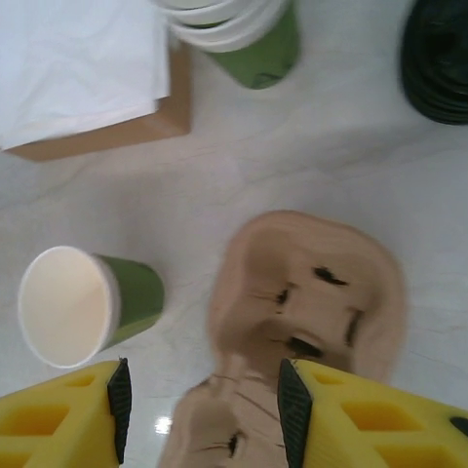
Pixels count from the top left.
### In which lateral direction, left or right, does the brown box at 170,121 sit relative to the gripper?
Left.

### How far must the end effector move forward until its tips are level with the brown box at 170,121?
Around 0.278m.

